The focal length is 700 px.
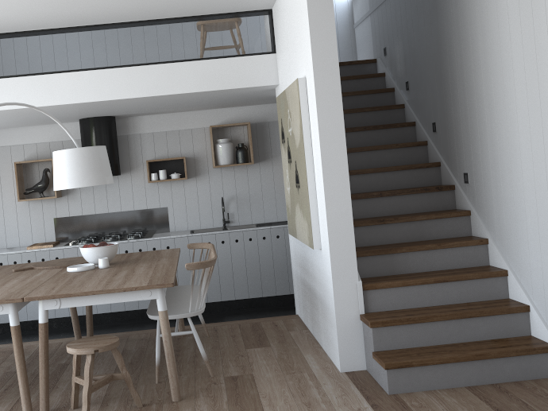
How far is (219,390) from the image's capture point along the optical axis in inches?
180

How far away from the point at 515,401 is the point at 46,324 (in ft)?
9.14

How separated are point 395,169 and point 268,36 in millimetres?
1743

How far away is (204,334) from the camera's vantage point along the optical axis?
6.18 meters

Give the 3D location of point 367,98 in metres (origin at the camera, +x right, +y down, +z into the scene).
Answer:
(0.91, -1.06, 6.97)

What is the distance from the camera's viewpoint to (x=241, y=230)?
7.78m

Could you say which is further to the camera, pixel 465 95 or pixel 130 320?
pixel 130 320

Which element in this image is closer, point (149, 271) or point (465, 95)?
point (149, 271)

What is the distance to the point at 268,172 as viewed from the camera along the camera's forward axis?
835 cm

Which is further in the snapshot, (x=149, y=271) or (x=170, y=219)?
(x=170, y=219)

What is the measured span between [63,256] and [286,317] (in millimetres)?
2651

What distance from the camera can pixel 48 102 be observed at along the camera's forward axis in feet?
20.3

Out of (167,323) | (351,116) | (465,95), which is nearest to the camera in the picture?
(167,323)

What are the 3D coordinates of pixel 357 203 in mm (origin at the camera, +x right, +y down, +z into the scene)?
(655, -21, 5607)

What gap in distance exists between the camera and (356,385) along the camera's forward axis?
448 cm

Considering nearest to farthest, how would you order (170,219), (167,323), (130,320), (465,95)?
(167,323) < (465,95) < (130,320) < (170,219)

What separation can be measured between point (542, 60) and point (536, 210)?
910 mm

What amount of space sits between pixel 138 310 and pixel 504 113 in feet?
15.0

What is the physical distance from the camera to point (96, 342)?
423 cm

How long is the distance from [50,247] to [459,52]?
474cm

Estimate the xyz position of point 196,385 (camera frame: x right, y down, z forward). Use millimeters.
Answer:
(-517, 1205, 4716)

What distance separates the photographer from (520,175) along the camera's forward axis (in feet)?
15.1

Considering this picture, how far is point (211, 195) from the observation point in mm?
8286
